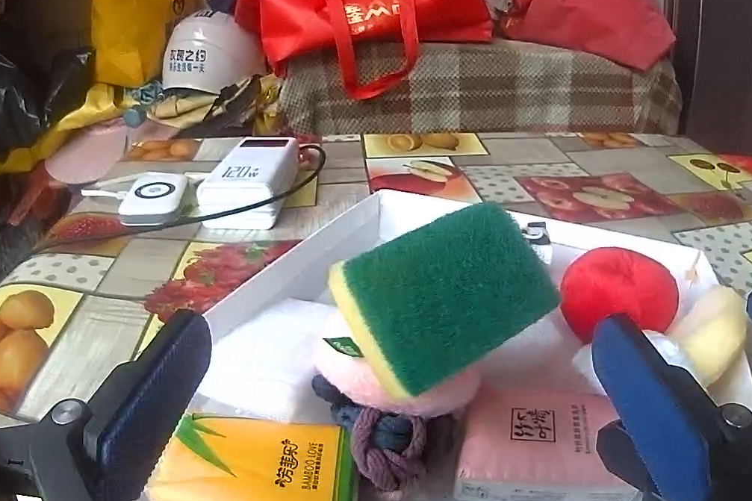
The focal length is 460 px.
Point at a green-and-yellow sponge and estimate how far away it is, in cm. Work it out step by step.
Location: (429, 302)
Edges: (408, 233), (480, 357)
Apparent size = sqrt((480 - 408)**2 + (357 - 233)**2) = 143 px
Real size ~ 3.9 cm
Depth = focal length * real size / apparent size = 460 * 3.9 / 143 = 12.5 cm
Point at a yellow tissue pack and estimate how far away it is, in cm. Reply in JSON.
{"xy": [251, 483], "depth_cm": 12.7}
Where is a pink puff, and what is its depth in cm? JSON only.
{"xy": [346, 372], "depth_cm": 14.8}
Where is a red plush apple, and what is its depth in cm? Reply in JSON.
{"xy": [608, 281], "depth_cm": 22.5}
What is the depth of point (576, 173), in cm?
52.9
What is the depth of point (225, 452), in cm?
13.7
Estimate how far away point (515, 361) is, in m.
0.224
